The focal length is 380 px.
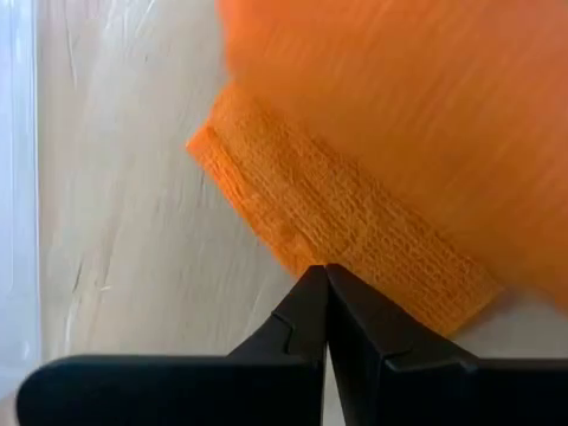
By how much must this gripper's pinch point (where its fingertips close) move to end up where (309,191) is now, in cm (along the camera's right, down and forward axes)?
(-0.5, -2.7, 0.7)

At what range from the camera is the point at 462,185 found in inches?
3.97

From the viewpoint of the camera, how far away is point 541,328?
0.332ft

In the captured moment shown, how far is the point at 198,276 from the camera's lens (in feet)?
0.447

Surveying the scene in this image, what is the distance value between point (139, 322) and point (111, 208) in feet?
0.145

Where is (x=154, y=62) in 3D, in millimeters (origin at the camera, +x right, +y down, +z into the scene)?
(-47, -54, 139)

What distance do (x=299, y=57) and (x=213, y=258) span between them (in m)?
0.071

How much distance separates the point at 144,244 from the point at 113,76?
6.4cm

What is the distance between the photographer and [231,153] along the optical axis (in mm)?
125

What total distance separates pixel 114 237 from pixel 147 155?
3.4cm

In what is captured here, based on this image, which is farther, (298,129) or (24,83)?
(24,83)

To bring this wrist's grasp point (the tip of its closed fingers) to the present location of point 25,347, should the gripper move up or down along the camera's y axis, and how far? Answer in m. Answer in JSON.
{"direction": "down", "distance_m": 0.037}

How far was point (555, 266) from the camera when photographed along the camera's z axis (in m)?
0.095

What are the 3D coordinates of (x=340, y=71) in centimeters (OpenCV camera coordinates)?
(1.6, -4.0, 10.8)

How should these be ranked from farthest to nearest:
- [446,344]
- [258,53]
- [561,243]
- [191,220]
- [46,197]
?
1. [46,197]
2. [191,220]
3. [258,53]
4. [561,243]
5. [446,344]

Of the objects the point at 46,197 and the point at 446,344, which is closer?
the point at 446,344

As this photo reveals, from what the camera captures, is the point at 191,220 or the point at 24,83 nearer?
the point at 191,220

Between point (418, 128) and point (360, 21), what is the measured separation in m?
0.034

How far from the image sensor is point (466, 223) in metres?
0.101

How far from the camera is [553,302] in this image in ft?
0.323

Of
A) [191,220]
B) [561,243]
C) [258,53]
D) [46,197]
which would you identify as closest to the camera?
[561,243]

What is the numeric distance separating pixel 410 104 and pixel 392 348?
69mm

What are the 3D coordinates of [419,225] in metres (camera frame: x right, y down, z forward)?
(0.038, 0.004, 0.106)

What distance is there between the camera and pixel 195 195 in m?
0.135

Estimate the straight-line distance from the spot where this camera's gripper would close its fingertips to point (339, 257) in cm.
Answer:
0.9

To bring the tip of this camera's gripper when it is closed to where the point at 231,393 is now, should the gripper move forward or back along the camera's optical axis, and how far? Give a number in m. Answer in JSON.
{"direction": "back", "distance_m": 0.075}

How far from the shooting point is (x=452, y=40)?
0.101 m
